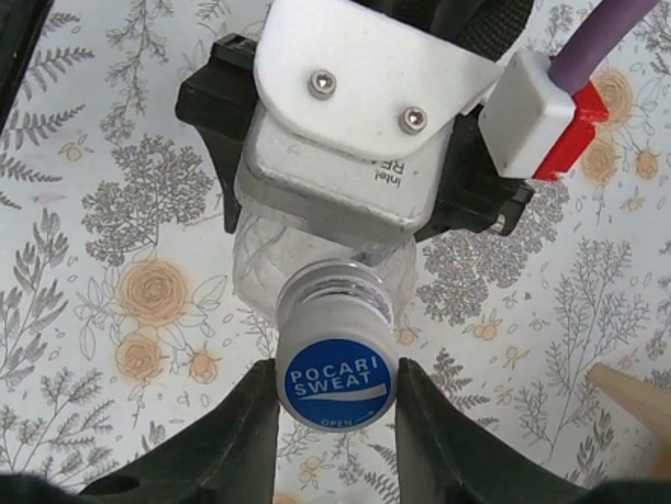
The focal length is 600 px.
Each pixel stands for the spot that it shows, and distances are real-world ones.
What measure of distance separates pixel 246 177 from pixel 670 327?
42.0 cm

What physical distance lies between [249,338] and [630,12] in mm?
309

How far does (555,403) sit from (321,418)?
34.4 cm

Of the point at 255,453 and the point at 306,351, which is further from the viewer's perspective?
the point at 306,351

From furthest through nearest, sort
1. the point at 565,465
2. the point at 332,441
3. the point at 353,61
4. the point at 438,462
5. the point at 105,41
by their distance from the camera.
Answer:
the point at 565,465, the point at 332,441, the point at 105,41, the point at 353,61, the point at 438,462

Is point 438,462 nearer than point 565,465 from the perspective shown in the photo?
Yes

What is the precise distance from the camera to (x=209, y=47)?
356 millimetres

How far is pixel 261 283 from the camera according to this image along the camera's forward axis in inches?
6.94

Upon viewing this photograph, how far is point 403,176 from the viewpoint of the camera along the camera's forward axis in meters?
0.125

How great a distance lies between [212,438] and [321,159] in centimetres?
5.9

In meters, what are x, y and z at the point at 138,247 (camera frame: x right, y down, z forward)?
(-0.117, -0.002, 0.356)

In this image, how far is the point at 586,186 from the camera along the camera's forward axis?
1.358 feet

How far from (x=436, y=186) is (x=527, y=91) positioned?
1.07 inches

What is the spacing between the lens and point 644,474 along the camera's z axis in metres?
0.447

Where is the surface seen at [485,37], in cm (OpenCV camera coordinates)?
(4.3, -6.2, 17.5)

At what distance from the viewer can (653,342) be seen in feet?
1.435

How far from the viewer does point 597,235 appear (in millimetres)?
419

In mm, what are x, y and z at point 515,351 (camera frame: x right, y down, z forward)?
(127, 71, 414)

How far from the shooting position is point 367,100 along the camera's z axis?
123mm

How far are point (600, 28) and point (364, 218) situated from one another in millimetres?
55

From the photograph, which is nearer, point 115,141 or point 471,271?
point 115,141

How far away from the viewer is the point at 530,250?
16.12 inches

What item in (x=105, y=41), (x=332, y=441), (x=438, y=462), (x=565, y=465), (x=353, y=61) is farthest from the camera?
(x=565, y=465)
